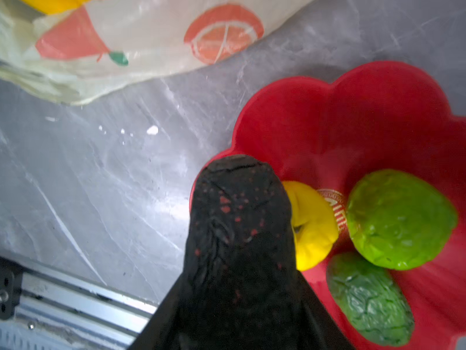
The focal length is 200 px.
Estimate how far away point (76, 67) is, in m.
0.160
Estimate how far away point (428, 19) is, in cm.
17.5
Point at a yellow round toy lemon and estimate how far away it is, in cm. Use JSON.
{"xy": [313, 221], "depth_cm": 14.0}
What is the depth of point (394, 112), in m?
0.160
